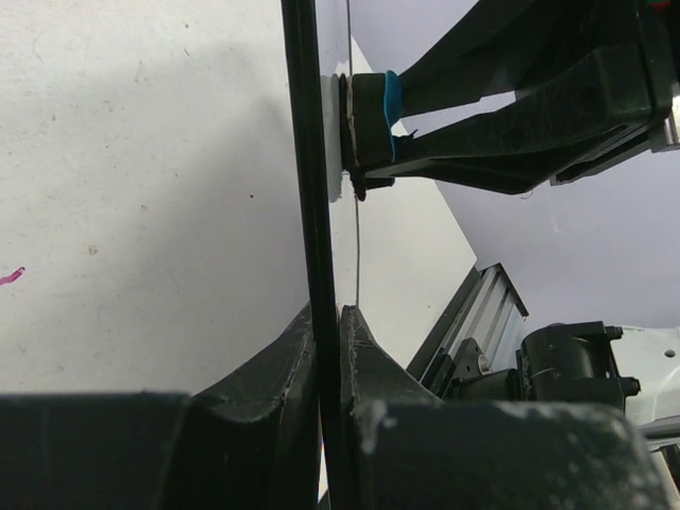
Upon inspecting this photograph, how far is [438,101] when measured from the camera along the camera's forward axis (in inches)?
8.23

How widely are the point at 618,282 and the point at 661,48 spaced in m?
0.588

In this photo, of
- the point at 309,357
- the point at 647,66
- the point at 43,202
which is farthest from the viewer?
the point at 43,202

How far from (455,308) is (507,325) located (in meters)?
0.138

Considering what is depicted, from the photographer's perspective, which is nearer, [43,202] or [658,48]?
[658,48]

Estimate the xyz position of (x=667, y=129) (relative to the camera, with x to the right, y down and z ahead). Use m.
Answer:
(0.094, -0.036, 0.129)

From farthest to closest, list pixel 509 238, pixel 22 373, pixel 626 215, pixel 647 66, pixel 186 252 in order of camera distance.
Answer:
1. pixel 509 238
2. pixel 626 215
3. pixel 186 252
4. pixel 22 373
5. pixel 647 66

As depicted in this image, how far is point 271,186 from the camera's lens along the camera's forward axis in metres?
0.366

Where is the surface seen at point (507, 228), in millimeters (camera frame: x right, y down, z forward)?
(242, -37, 658)

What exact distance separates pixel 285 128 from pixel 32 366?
0.928 feet

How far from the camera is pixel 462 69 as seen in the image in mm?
187

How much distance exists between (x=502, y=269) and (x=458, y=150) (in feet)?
1.778

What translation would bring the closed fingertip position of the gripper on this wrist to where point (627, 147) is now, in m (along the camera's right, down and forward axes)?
(0.102, -0.056, 0.008)

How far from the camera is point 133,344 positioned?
23.4 centimetres

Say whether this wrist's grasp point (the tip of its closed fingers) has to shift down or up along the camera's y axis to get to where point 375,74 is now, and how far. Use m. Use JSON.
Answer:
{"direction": "up", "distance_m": 0.092}

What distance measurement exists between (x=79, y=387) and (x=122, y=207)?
101mm

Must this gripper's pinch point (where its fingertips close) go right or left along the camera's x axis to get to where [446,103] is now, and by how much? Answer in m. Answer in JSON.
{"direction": "right", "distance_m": 0.051}

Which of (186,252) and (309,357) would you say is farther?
(186,252)

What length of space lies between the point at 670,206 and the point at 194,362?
59.4 centimetres

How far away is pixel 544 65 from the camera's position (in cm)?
18.7

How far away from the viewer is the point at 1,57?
9.55 inches

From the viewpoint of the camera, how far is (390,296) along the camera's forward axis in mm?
433

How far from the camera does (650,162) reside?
1.816 feet

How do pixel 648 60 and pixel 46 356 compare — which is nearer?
pixel 648 60

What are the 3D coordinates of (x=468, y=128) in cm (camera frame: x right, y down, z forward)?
(5.0, -4.9, 17.7)

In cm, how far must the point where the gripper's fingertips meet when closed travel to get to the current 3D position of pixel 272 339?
16.6

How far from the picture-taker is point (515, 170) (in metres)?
0.199
